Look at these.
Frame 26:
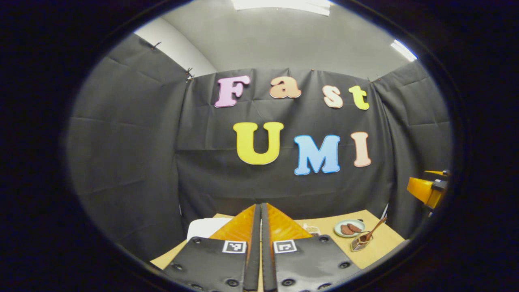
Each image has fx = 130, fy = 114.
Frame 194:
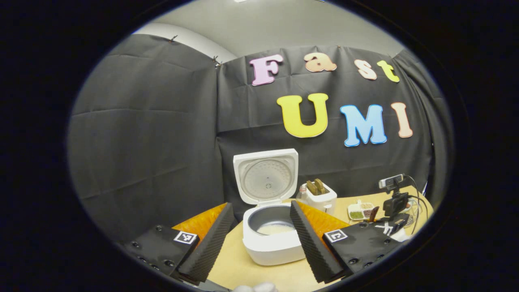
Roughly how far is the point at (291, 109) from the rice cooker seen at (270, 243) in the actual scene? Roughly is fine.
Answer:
around 87 centimeters
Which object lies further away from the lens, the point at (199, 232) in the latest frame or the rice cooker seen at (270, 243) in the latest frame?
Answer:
the rice cooker seen at (270, 243) in the latest frame
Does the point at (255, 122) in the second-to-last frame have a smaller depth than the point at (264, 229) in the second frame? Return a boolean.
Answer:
false
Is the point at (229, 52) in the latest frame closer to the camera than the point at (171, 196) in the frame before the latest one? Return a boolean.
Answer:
false
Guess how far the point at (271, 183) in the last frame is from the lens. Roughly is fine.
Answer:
around 55 centimeters
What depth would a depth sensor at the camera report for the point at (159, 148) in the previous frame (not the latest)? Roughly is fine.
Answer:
around 78 centimeters
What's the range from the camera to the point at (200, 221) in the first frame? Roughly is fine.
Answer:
around 52 centimeters
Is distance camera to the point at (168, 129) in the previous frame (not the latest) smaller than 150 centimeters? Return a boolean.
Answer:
true
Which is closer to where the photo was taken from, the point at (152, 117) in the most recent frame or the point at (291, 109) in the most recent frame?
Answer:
the point at (152, 117) in the most recent frame
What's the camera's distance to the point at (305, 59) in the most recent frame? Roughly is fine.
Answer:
around 79 centimeters
